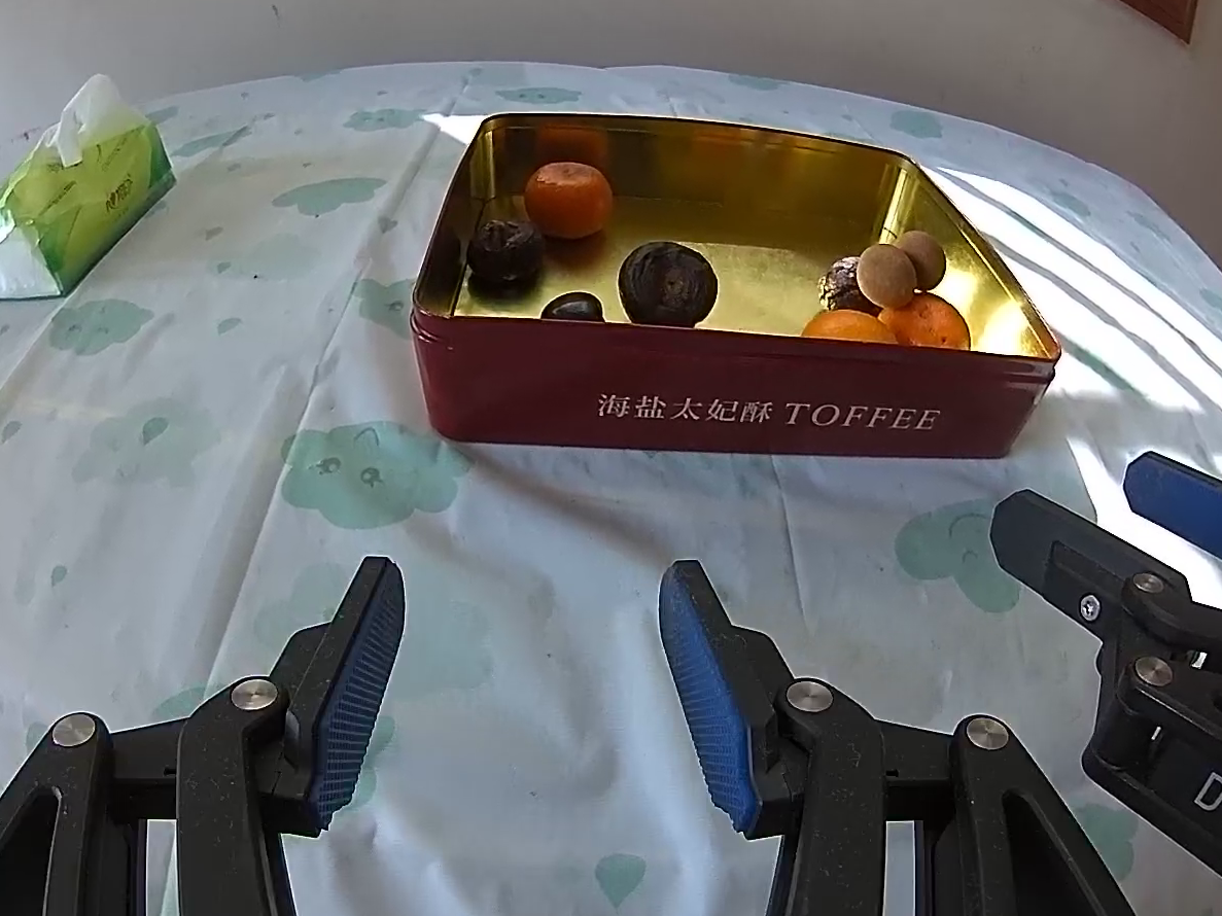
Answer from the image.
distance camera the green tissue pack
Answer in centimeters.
I'd say 30.9 cm.
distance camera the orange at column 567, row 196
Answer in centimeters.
I'd say 28.3 cm.
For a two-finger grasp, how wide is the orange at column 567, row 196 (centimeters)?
Something like 4.2 cm.
